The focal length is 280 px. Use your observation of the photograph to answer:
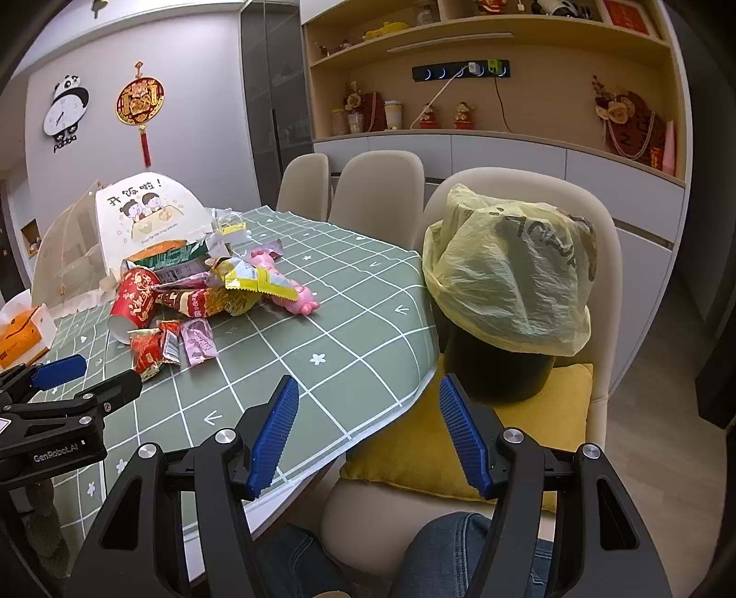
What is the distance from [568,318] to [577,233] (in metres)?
0.09

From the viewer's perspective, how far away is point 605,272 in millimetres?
360

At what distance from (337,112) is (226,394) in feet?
5.09

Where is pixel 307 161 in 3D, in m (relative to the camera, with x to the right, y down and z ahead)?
(-0.317, -0.768, 1.315)

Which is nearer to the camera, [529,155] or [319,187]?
[529,155]

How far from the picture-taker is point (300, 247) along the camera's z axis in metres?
0.44

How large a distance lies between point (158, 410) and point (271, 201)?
2.07 m

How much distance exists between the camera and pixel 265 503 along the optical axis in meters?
0.13

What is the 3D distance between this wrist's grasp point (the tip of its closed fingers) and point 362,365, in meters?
0.09

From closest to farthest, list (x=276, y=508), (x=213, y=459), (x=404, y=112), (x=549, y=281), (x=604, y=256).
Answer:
(x=213, y=459) < (x=276, y=508) < (x=549, y=281) < (x=604, y=256) < (x=404, y=112)

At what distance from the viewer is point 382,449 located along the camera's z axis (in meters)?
0.43

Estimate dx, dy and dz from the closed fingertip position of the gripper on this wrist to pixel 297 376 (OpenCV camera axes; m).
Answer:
(-0.056, 0.016, 0.084)

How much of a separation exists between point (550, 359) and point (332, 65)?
5.435ft

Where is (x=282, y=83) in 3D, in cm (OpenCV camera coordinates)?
(-52.8, -138.1, 127.6)

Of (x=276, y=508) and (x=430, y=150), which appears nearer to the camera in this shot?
(x=276, y=508)

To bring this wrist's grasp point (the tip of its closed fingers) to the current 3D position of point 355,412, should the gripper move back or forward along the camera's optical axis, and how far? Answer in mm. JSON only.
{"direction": "forward", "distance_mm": 53}

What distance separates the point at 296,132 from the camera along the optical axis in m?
1.42

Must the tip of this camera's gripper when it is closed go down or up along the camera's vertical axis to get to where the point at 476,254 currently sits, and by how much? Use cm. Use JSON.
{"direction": "up", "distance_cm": 9.3}

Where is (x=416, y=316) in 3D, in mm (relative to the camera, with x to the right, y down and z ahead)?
(47, 7, 279)

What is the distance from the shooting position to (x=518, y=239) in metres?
0.26

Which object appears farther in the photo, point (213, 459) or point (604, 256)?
point (604, 256)

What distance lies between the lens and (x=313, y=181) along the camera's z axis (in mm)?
1302

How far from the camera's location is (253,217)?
2.186 ft

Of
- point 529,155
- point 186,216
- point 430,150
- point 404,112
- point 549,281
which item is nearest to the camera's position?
point 549,281

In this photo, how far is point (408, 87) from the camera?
1.09 metres

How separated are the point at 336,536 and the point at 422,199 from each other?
934mm

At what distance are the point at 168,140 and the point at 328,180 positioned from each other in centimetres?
135.8
